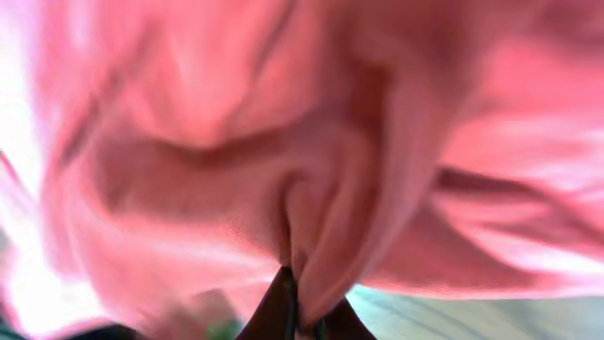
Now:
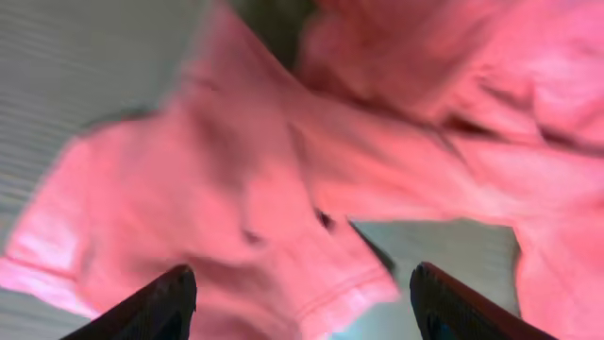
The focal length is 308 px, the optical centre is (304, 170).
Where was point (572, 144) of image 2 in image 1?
out of view
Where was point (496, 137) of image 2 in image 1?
out of view
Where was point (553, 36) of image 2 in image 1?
out of view
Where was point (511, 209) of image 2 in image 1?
out of view
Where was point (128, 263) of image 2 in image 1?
[98, 107]
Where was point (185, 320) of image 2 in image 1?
on the gripper
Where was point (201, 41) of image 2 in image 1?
out of view
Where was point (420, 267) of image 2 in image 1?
on the gripper
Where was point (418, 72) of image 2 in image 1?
out of view
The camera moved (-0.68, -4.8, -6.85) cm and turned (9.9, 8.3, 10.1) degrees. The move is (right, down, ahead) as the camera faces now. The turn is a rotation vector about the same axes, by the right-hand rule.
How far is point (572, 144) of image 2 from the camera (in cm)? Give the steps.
In image 1: out of view, so can't triangulate
Depth by eye ≈ 20.1 cm
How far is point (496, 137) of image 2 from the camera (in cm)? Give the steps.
In image 1: out of view, so can't triangulate
Depth by eye ≈ 19.6 cm
